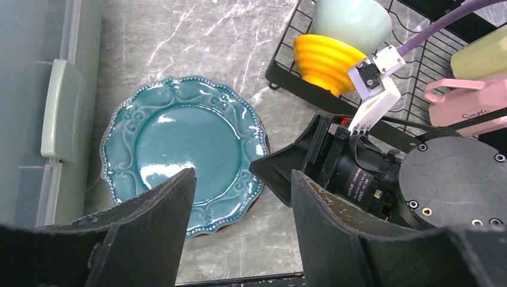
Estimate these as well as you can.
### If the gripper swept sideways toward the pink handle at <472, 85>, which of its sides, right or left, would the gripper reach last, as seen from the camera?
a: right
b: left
a

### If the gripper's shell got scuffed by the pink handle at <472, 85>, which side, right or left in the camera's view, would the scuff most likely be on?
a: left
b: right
b

